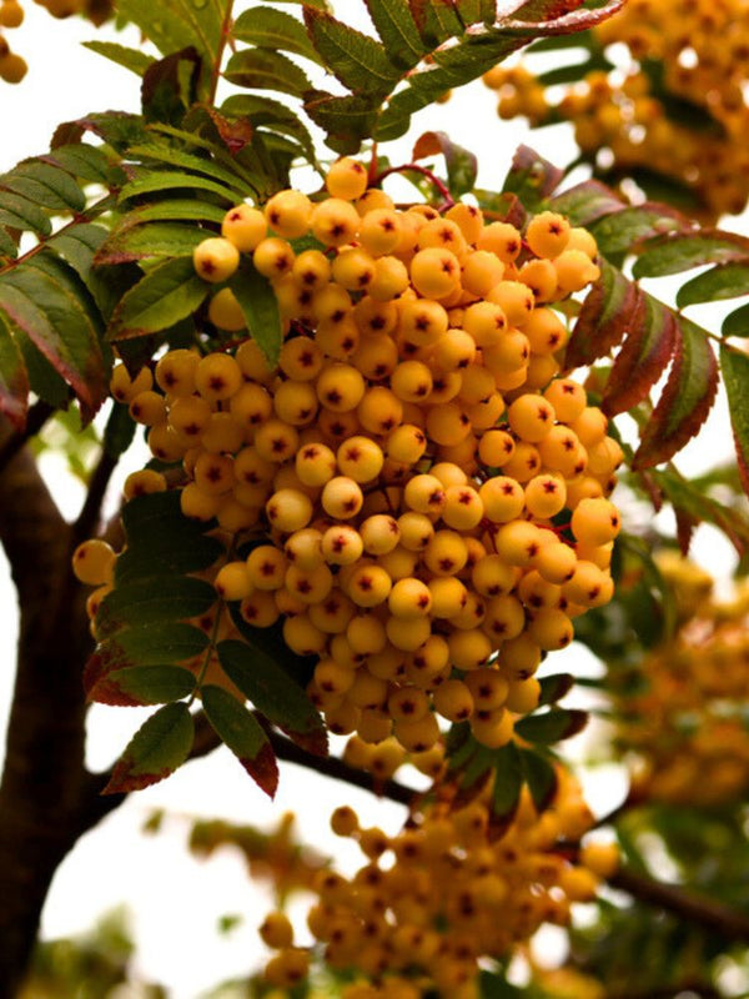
What is the Euclidean distance between the green leaflet located at [680, 397] and the berry stem located at [425, 174], in centimeters? A rough figure will do. Number only.
7

What is the depth value of the dense fruit cluster located at [397, 455], in centimeters? A rough figure will do. Number only.
35

Estimate how far from the lens the green leaflet located at [680, 397] is. (in centimeters) A rough figure will do. Number only.
39

